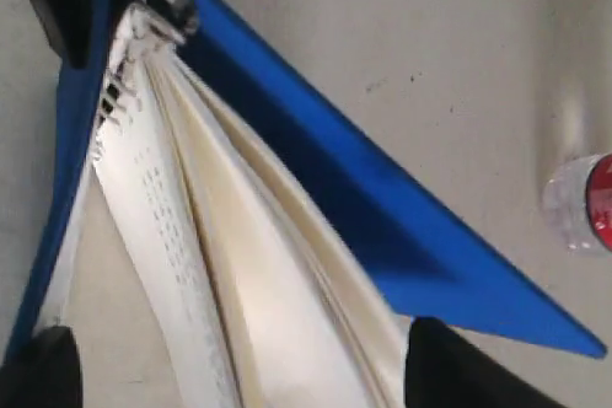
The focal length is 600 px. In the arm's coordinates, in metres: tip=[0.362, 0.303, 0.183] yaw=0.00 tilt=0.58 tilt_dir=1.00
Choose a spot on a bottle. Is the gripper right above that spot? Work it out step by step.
Bottle: at (591, 192)
Where the gripper would land: (103, 307)
Gap right in the image ~ 0.280 m
Gap up in the image ~ 0.070 m
Image right, in the arm's axes = (cos(yaw), sin(yaw)) = (cos(0.00), sin(0.00)) = (1.000, 0.000)
Image up, in the arm's axes = (-sin(yaw), cos(yaw)) = (0.000, 1.000)
Move = gap right * image right + gap up * image up = 0.280 * (1.000, 0.000) + 0.070 * (0.000, 1.000) = (0.280, 0.070) m
Goal = tip + move = (0.362, 0.303) + (0.280, 0.070) = (0.642, 0.373) m
Length of the move = sqrt(0.280**2 + 0.070**2) = 0.289 m
Lined up (within 0.02 m)? 0.289 >= 0.02, so no
